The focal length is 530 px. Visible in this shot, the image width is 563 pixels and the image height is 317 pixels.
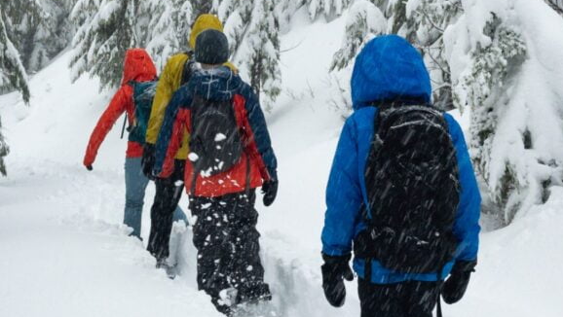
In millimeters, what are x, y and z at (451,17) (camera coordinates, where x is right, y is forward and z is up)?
(2130, 7058, 1758)

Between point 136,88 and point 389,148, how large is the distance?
13.9 ft

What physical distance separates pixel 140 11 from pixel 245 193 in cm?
1525

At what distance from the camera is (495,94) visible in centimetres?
596

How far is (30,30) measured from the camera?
30.3 metres

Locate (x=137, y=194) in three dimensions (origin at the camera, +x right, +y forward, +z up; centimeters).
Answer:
(-173, 629, -44)

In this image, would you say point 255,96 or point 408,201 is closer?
point 408,201

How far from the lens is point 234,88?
4.59 meters

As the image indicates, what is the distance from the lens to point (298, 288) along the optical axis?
16.6 feet

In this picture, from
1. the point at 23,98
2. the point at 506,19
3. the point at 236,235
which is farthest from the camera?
the point at 23,98

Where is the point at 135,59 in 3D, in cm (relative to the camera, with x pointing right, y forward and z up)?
(-169, 620, 114)

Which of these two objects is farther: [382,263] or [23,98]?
[23,98]

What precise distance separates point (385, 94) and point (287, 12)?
20.5 meters

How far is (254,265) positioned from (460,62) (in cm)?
318

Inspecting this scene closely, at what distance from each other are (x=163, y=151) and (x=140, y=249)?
1.32 meters

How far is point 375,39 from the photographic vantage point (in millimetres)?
2716

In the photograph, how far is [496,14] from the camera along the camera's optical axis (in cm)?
584

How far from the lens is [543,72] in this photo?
5.72 meters

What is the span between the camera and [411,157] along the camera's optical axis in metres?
2.49

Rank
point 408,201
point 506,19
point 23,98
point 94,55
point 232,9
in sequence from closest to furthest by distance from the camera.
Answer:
point 408,201 → point 506,19 → point 23,98 → point 232,9 → point 94,55

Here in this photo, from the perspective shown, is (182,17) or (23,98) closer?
(23,98)

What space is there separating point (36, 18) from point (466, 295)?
1291 cm

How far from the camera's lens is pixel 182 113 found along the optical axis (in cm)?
458
